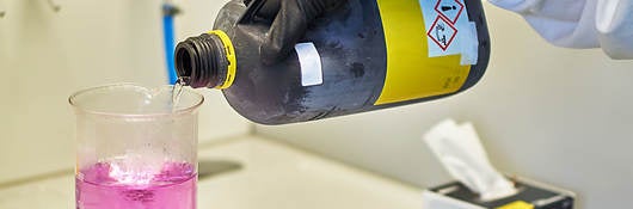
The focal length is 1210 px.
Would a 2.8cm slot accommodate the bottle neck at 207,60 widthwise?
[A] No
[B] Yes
[A] No
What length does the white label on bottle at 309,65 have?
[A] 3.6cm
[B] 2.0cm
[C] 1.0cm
[A] 3.6cm
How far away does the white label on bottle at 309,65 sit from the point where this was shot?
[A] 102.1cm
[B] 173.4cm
[A] 102.1cm
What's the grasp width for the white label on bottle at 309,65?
1.7cm
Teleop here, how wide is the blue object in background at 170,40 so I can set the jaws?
1.3cm
